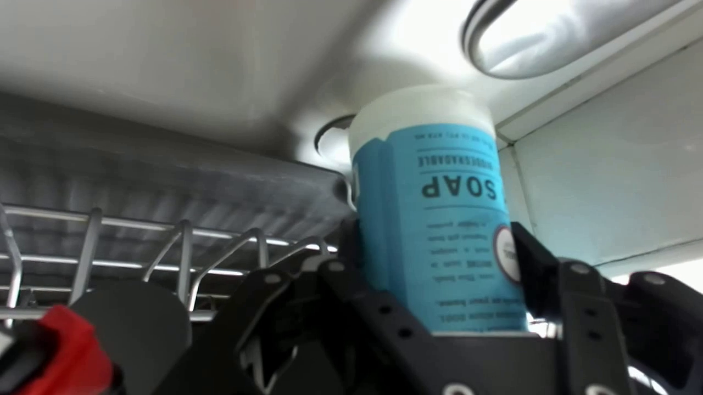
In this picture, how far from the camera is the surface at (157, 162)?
Approximately 17.4 cm.
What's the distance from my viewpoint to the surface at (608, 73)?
About 17.2 cm.
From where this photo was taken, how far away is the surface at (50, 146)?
15.7 cm or so.
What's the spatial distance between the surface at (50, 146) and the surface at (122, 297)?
About 7.3 cm apart.
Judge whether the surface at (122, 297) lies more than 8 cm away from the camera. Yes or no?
yes
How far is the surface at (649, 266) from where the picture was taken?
Estimated at 16.1 cm.
